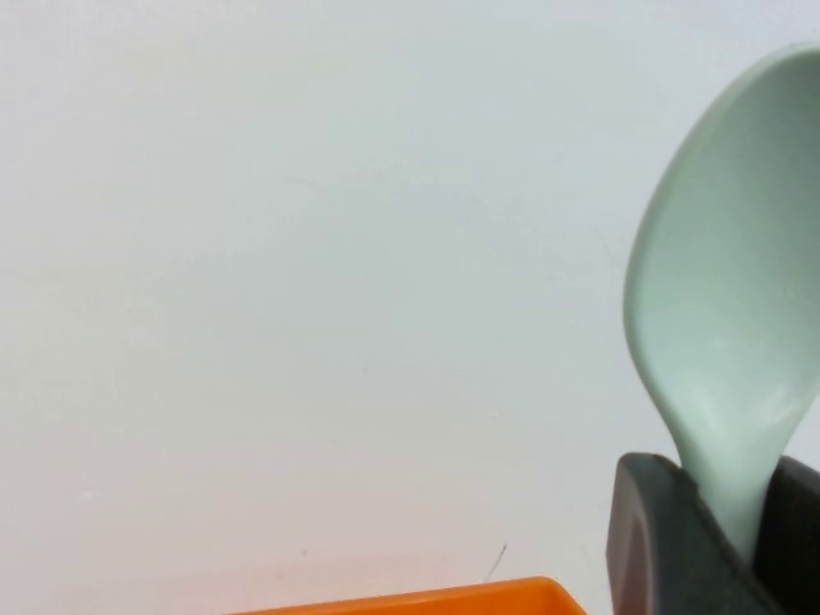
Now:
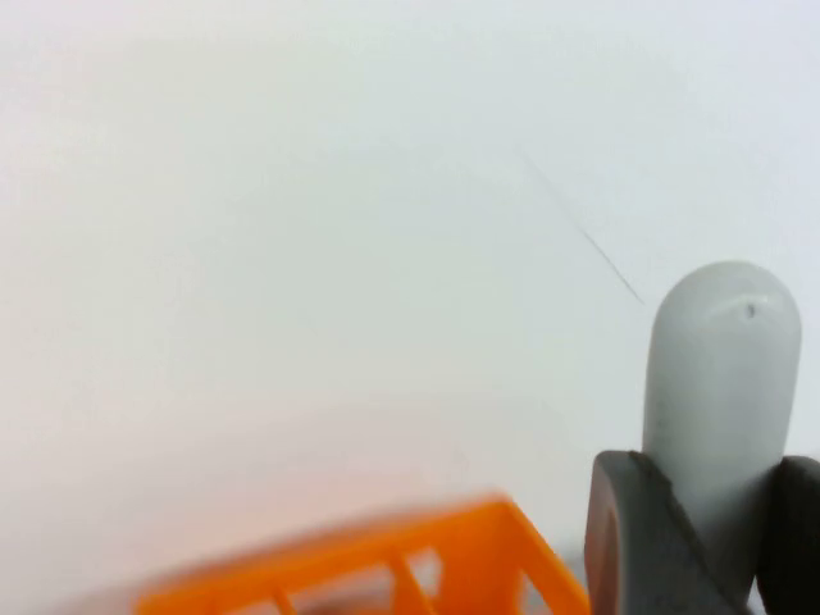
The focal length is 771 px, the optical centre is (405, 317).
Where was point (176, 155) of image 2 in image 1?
[272, 178]
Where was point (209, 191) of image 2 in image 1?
[296, 219]
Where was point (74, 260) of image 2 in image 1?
[160, 269]
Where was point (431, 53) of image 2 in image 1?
[515, 117]
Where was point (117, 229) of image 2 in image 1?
[205, 244]
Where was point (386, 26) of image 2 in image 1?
[478, 86]
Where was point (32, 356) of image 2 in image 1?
[98, 367]
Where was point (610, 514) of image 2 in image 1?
on the gripper
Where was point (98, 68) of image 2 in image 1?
[217, 84]
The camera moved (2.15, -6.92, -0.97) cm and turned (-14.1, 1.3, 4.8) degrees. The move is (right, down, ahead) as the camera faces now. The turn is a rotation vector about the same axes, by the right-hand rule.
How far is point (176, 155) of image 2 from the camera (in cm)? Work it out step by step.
Match in image 1: (272, 178)
Lens distortion: small
Without the rotation = (272, 178) rotated by (14.1, -1.3, -4.8) degrees = (222, -18)
Parallax in y = -18 - 155 = -173 px
Pixels from centre = -18 - 317 = -335 px
Depth = (focal length × move down - pixels from centre × move ahead) / parallax = (771 × (-6.92) - (-335) × (-0.97)) / (-173) = (-5335.32 - 324.95) / (-173) = -5660.27 / (-173) = 32.7 cm
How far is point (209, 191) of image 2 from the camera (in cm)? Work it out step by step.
Match in image 1: (296, 219)
Lens distortion: small
Without the rotation = (296, 219) rotated by (14.1, -1.3, -4.8) degrees = (254, 26)
Parallax in y = 26 - 191 = -165 px
Pixels from centre = 26 - 317 = -291 px
Depth = (focal length × move down - pixels from centre × move ahead) / parallax = (771 × (-6.92) - (-291) × (-0.97)) / (-165) = (-5335.32 - 282.27) / (-165) = -5617.59 / (-165) = 34.0 cm
